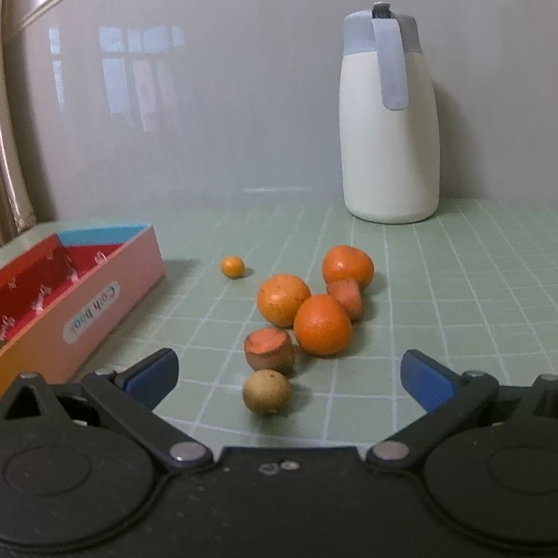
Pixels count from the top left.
Input: If the orange-red fruit at (323, 329) and the white jug swapped places, would the orange-red fruit at (323, 329) look smaller to the camera afterward?
Output: Yes
Input: With a dark bar growing down from the image's top, would the orange-red fruit at (323, 329) stay uncovered longer than the white jug?
Output: Yes
Input: Suppose a half-photo thumbnail must exclude the white jug. Which half, left or right, should it show?
Output: Left
Input: If the camera moved only as far as the orange-red fruit at (323, 329) is away, would it still fall short of the white jug?
Output: Yes
